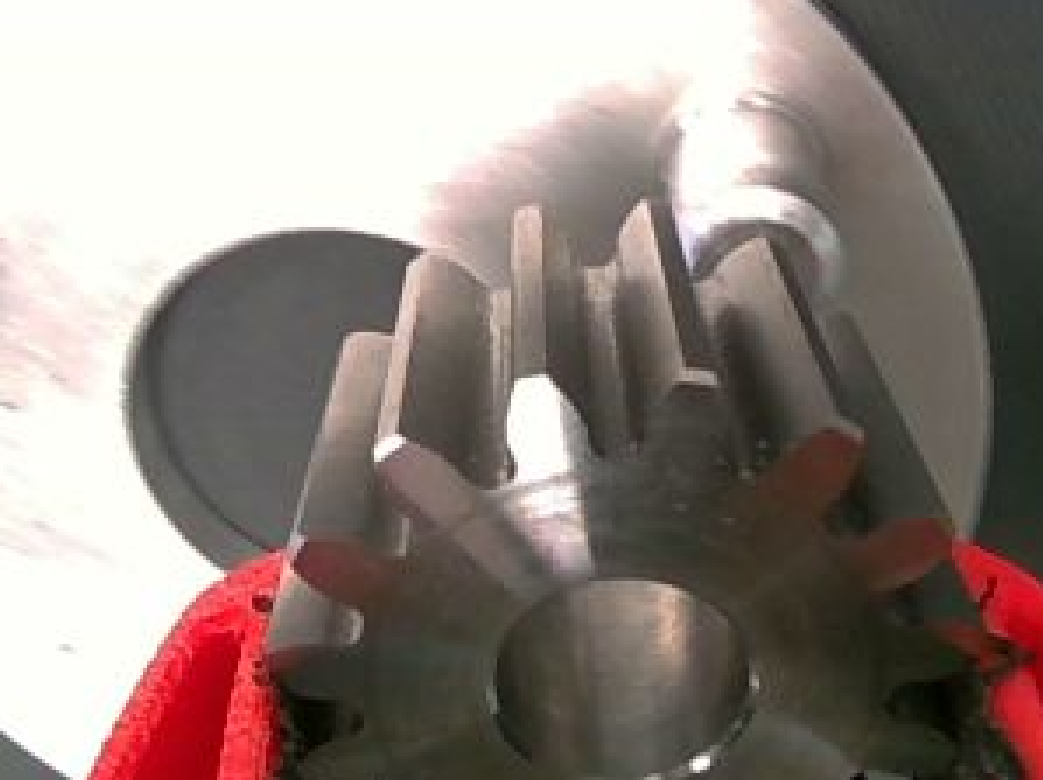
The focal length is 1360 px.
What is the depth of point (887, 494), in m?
0.075
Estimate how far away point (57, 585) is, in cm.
17.2
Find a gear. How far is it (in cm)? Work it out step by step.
Location: (603, 624)
Opposite edges: (284, 587), (948, 549)
Apparent size = √((948 - 284)² + (587 - 549)²) = 665 px
Actual size ≈ 3.8 cm
Depth = focal length · actual size / apparent size = 1360 · 3.8 / 665 = 7.8 cm
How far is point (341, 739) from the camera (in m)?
0.080
